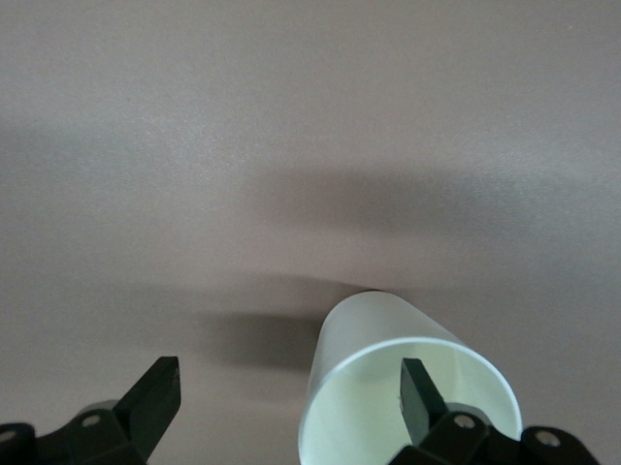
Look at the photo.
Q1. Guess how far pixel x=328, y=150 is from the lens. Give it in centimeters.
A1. Depth: 19.5 cm.

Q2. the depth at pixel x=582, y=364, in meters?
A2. Depth: 0.217 m.

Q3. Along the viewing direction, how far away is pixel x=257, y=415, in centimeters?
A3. It's 22.0 cm away.

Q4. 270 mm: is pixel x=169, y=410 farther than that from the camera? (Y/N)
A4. N

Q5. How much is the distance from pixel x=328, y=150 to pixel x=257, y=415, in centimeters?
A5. The distance is about 15.7 cm.

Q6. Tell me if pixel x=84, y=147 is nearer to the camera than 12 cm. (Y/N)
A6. N

